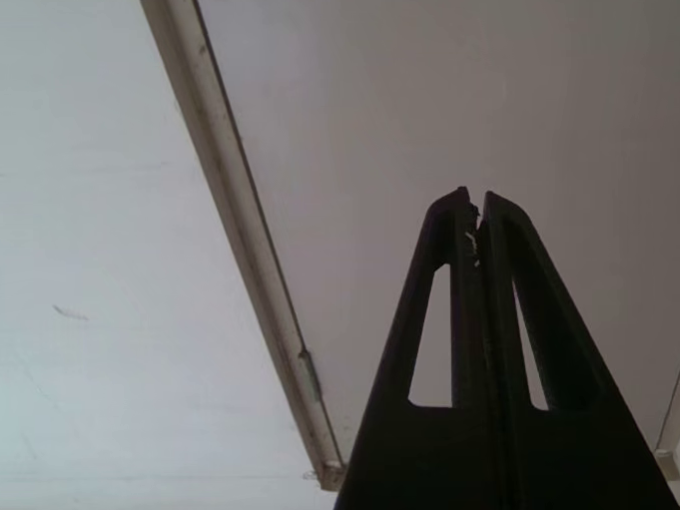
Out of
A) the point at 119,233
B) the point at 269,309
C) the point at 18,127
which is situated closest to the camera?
the point at 18,127

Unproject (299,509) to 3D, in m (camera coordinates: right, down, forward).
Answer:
(-0.065, 0.430, 1.125)

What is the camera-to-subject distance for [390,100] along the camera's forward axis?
600mm

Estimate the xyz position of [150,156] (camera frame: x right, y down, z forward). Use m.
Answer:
(-0.176, -0.095, 0.639)

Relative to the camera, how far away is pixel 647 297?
740 millimetres

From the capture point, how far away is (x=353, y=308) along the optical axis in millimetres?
807

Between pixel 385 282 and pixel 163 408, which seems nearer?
pixel 385 282

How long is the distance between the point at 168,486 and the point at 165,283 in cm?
49.3

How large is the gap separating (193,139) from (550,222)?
373mm

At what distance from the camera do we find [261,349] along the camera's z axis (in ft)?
2.723

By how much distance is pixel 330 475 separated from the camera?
106.4cm

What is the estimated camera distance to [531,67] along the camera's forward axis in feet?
1.837

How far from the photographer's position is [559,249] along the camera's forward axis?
70.1 centimetres

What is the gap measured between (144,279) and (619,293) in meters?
0.550

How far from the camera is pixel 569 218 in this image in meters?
0.671

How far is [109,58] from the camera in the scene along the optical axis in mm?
573

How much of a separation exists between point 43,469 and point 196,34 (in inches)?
32.34

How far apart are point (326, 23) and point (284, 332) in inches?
16.57

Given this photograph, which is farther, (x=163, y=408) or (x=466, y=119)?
(x=163, y=408)

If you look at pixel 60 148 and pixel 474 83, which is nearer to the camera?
pixel 474 83

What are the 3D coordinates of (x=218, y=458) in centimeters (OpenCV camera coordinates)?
(-18.1, 31.0, 102.8)

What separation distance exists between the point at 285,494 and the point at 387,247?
22.18 inches

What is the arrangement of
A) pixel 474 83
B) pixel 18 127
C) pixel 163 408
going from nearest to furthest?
pixel 474 83 < pixel 18 127 < pixel 163 408
